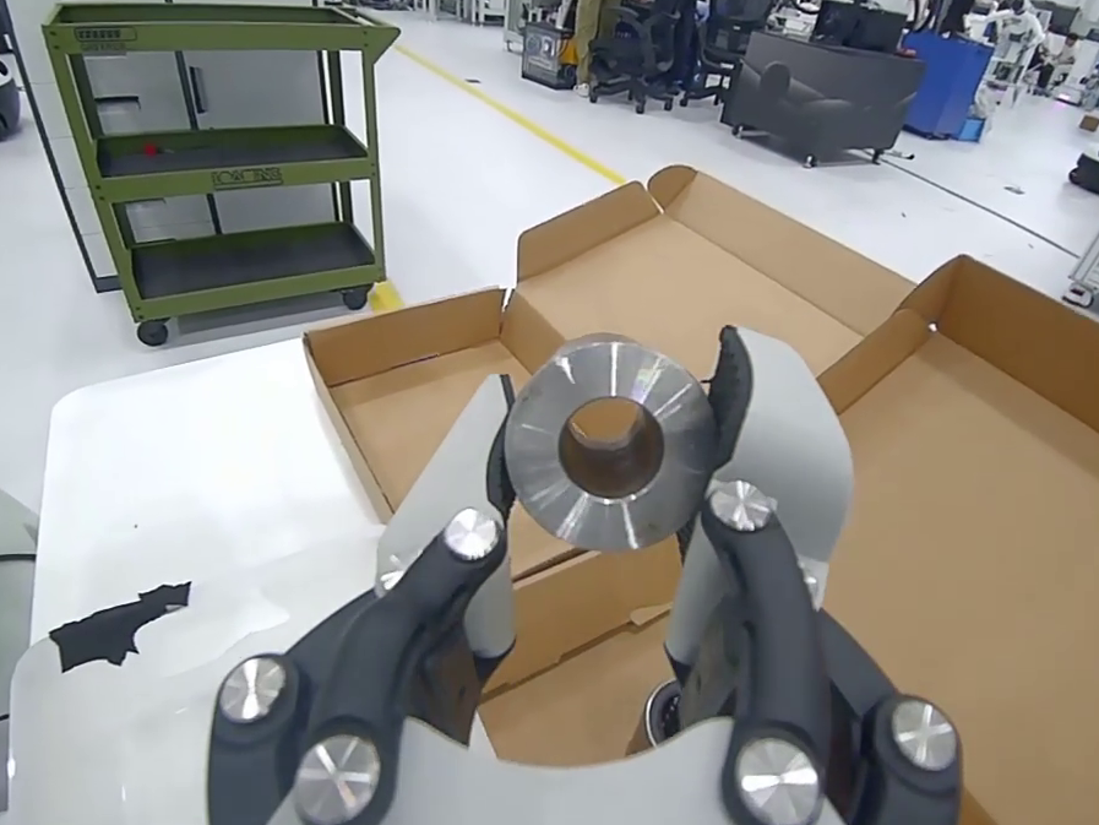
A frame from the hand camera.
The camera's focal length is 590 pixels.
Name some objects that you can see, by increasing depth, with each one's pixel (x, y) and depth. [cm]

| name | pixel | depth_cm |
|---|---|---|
| black tape piece | [108, 634] | 28.7 |
| brown cardboard box | [681, 258] | 60.6 |
| green tool cart | [161, 281] | 143.6 |

